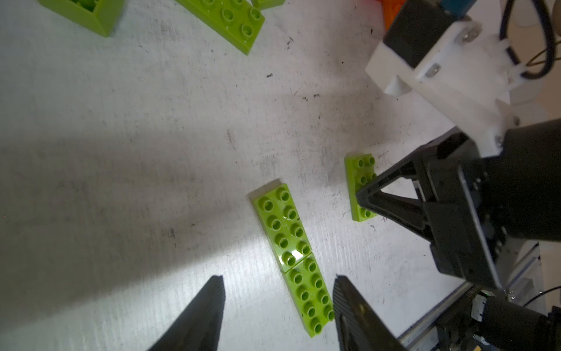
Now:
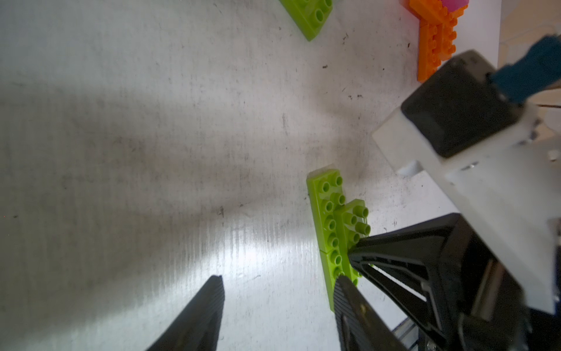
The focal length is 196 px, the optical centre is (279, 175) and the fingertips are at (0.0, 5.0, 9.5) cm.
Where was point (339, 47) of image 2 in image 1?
[284, 52]
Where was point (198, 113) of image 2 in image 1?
[136, 146]
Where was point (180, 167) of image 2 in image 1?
[124, 198]
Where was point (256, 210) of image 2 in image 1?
[210, 227]
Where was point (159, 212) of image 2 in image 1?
[108, 242]
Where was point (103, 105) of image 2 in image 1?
[44, 156]
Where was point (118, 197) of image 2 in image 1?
[67, 234]
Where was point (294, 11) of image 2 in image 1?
[223, 31]
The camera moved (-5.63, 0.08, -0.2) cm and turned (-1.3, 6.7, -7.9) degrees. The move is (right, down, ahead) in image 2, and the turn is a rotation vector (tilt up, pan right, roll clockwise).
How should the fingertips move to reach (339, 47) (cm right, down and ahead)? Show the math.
Match in image 1: (284, 52)
Lens distortion: small
Without the rotation = (284, 52) rotated by (1.3, -6.7, 7.9) degrees = (278, 46)
Shift in x = 278 - 339 = -61 px
Pixels from centre = 278 - 279 = -1 px
Depth = (focal length · move right - pixels from centre · move ahead) / shift = (196 · (-5.63) - (-1) · (-0.2)) / (-61) = (-1103.48 - 0.2) / (-61) = -1103.68 / (-61) = 18.1 cm
Right of the camera ≈ 5.6 cm
Down from the camera ≈ -11.1 cm
Offset = (right, down, depth) - fingertips = (5.6, -11.1, 18.1) - (0.0, 5.0, 9.5) = (5.6, -16.1, 8.6) cm
Between the fingers? no
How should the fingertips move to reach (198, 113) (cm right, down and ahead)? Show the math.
Match in image 1: (136, 146)
Lens distortion: small
Without the rotation = (136, 146) rotated by (1.3, -6.7, 7.9) degrees = (103, 115)
Shift in x = 103 - 198 = -95 px
Pixels from centre = 103 - 279 = -176 px
Depth = (focal length · move right - pixels from centre · move ahead) / shift = (196 · (-5.63) - (-176) · (-0.2)) / (-95) = (-1103.48 - 35.2) / (-95) = -1138.68 / (-95) = 12.0 cm
Right of the camera ≈ -4.9 cm
Down from the camera ≈ -3.5 cm
Offset = (right, down, depth) - fingertips = (-4.9, -3.5, 12.0) - (0.0, 5.0, 9.5) = (-4.9, -8.5, 2.5) cm
Between the fingers? no
